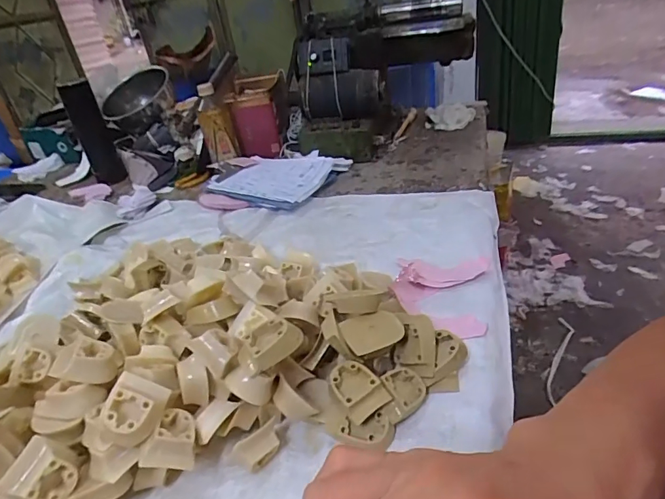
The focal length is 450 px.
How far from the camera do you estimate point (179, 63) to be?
212.2 cm

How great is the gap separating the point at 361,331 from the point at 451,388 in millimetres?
101

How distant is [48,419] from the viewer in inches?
14.44

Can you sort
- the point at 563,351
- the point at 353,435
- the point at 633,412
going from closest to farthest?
the point at 633,412, the point at 353,435, the point at 563,351

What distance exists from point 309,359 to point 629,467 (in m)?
0.27

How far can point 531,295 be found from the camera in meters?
1.51

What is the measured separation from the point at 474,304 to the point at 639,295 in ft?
4.13

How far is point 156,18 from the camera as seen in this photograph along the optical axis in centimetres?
233.3

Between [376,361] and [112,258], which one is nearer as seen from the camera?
[376,361]

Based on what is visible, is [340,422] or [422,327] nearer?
[340,422]

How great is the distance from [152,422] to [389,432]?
19.3 cm

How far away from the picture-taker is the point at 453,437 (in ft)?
1.26

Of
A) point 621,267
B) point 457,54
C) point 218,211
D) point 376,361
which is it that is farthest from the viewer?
point 621,267

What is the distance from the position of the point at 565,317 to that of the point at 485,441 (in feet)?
3.98

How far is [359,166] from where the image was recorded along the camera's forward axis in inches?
34.63

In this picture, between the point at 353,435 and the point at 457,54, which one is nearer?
the point at 353,435

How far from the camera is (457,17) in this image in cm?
91.8

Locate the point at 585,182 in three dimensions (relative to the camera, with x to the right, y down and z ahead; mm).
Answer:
(1218, -323, 2176)

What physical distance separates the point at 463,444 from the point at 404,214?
38.3 cm

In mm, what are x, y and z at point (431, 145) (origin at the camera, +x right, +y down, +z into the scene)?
(201, -211, 918)

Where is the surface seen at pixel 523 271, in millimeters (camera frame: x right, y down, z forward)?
(684, 79, 1621)

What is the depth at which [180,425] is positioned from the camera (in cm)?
37.0

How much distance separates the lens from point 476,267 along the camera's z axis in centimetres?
56.9
